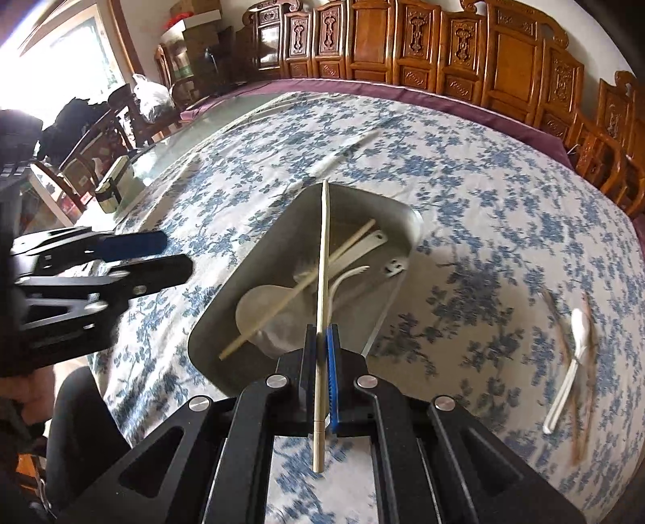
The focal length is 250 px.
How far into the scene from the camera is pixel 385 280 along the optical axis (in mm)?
232

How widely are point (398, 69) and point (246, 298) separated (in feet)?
4.181

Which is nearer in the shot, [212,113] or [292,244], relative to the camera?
[292,244]

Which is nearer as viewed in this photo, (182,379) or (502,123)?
(182,379)

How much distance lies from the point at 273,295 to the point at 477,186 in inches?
12.50

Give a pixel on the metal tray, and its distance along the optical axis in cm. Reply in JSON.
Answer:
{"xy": [403, 226], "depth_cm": 22.6}

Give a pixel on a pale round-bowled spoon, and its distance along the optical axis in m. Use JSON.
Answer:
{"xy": [258, 308], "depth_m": 0.200}

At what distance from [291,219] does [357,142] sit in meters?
0.241

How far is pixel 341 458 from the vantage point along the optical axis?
152 mm

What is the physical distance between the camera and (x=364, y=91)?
86.0 cm

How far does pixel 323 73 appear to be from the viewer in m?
1.072

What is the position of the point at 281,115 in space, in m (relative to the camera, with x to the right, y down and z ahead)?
(-0.094, -0.377, 0.508)

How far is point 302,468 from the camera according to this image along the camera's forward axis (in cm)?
15.1

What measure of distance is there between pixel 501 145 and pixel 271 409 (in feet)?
1.870

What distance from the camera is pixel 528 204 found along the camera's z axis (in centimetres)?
26.6

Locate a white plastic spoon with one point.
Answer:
[578,327]

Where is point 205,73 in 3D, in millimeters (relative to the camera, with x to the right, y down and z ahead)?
(-778, -1337, 1128)

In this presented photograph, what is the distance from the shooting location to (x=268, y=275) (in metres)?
0.226

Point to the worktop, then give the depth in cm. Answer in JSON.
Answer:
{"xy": [504, 169], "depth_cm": 31.3}

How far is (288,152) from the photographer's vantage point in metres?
0.391

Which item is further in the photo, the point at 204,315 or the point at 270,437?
the point at 204,315
